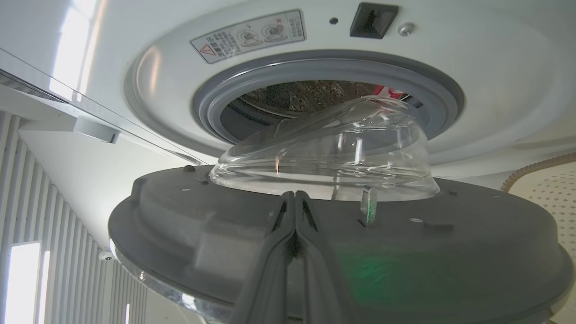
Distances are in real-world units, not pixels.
- point column 47, row 91 ↔ point column 63, row 14 distance: 13.5 centimeters.
- point column 47, row 91 camera depth: 19.2 centimeters.
- point column 170, row 32 depth: 13.4 centimeters.
- point column 453, row 36 depth: 13.0 centimeters.
- point column 159, row 89 depth (from camera): 20.1 centimeters.
- Distance (point column 159, row 89, point column 126, row 27): 9.1 centimeters.
